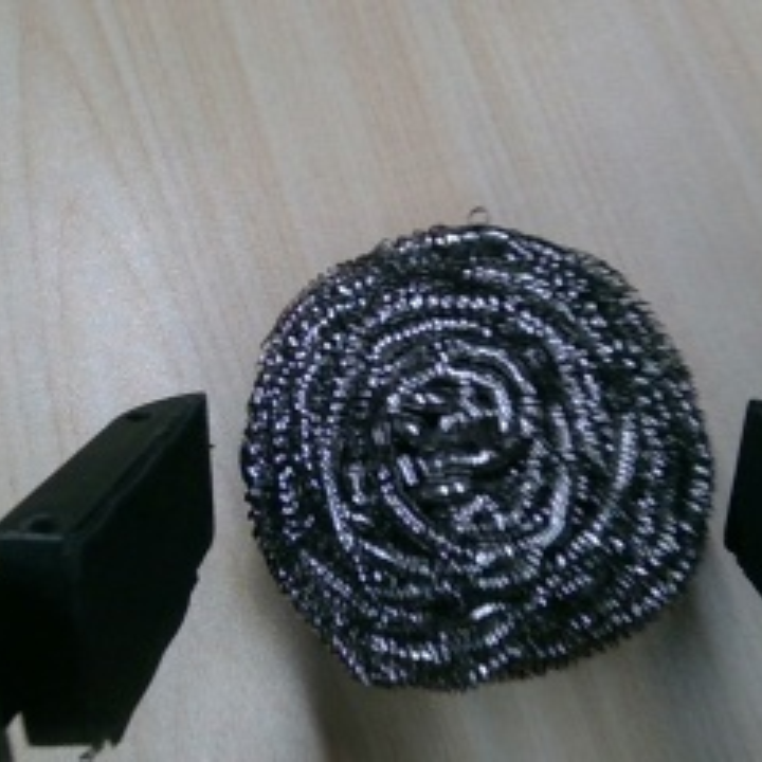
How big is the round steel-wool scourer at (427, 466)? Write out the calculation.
Real span: about 5.7 cm
Endpoints: (251, 520), (695, 387)
Span in the image = sqrt((695 - 251)^2 + (520 - 387)^2) = 463 px
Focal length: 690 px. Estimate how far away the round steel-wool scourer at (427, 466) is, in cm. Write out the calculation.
Distance from the camera = focal length * real span / span in the image = 690 * 5.7 / 463 = 8.5 cm
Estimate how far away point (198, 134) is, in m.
0.129
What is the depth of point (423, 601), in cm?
8.0
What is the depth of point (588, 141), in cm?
12.5
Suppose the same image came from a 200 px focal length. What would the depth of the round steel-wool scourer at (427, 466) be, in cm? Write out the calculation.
Distance from the camera = focal length * real span / span in the image = 200 * 5.7 / 463 = 2.5 cm
